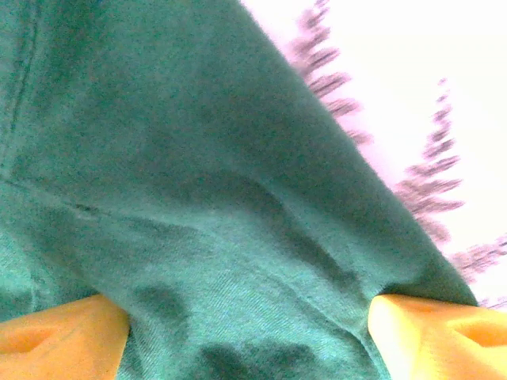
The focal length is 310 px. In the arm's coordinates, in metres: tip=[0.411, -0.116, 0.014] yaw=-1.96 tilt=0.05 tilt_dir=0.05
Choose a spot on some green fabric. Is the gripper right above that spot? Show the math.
Green fabric: at (180, 182)
Where the gripper would land: (262, 303)
Offset right in the image ≈ -0.018 m
Offset up in the image ≈ 0.042 m
Image right, in the arm's axes = (cos(yaw), sin(yaw)) = (cos(-1.96), sin(-1.96)) = (-0.379, -0.925)
Image up, in the arm's axes = (-sin(yaw), cos(yaw)) = (0.925, -0.379)
Move = offset right × image right + offset up × image up = -0.018 × (-0.379, -0.925) + 0.042 × (0.925, -0.379) = (0.046, 0.001) m
Goal = tip + move = (0.411, -0.116) + (0.046, 0.001) = (0.457, -0.115) m
Length of the move = √(0.046² + 0.001²) = 0.046 m
Lined up (within 0.02 m)? 0.046 ≥ 0.02, so no
